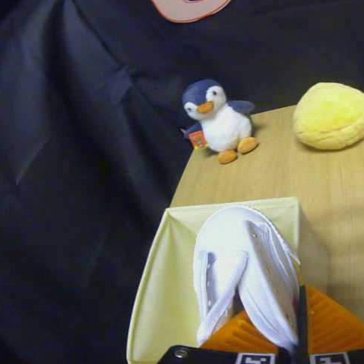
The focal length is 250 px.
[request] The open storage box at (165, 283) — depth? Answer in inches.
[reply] 11.7 in.
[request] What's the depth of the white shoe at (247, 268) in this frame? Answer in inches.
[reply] The white shoe at (247, 268) sits about 4.6 in away.
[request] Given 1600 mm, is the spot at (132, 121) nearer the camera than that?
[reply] Yes
